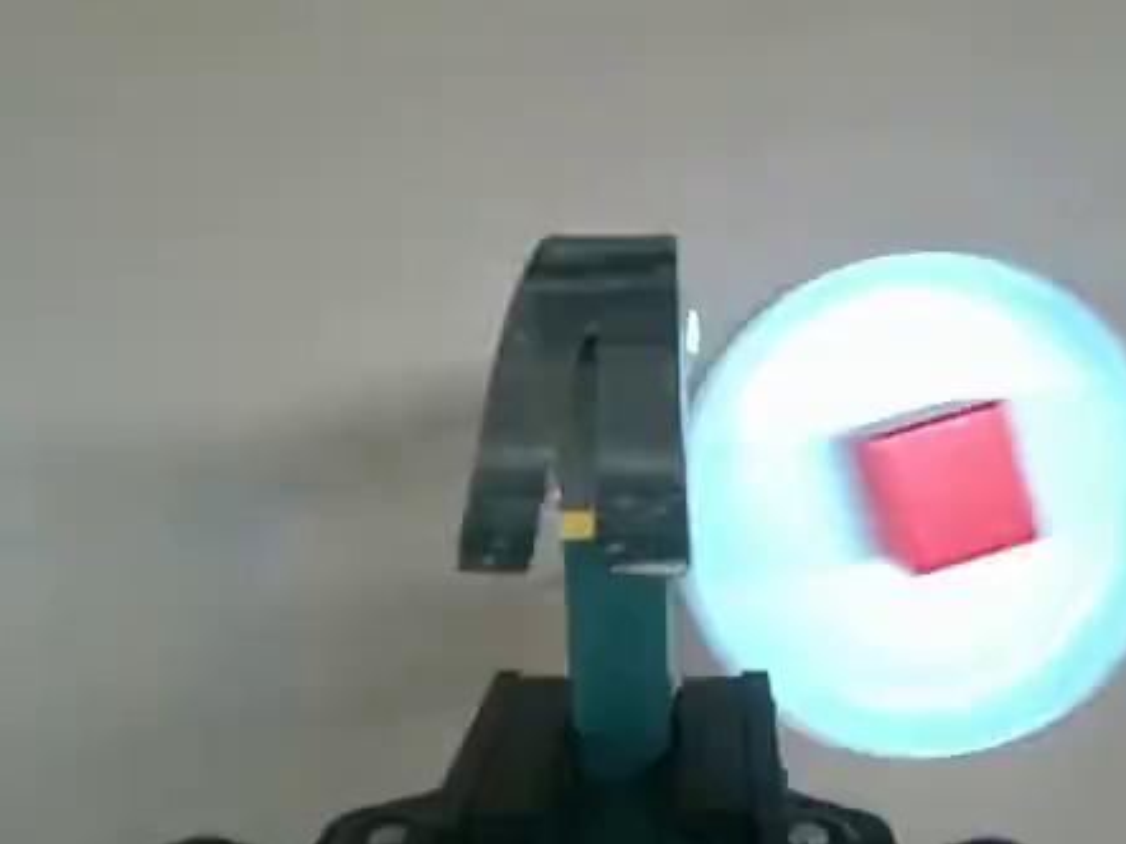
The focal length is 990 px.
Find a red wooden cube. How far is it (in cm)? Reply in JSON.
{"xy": [944, 486], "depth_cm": 32.5}
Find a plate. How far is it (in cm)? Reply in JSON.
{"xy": [1071, 583], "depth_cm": 37.5}
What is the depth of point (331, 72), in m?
0.359
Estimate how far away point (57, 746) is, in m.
0.353
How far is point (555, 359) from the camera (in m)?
0.121
